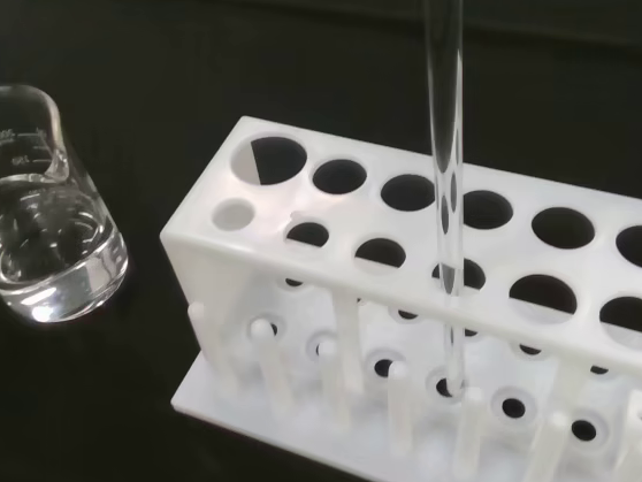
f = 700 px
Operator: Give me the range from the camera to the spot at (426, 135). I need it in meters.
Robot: 0.413
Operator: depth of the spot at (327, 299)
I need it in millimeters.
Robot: 340
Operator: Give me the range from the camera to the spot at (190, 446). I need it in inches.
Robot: 11.9
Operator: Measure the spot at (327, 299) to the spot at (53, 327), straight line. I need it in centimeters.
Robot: 13.5
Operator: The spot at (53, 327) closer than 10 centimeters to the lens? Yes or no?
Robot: no
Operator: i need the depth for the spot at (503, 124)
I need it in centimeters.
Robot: 41.3
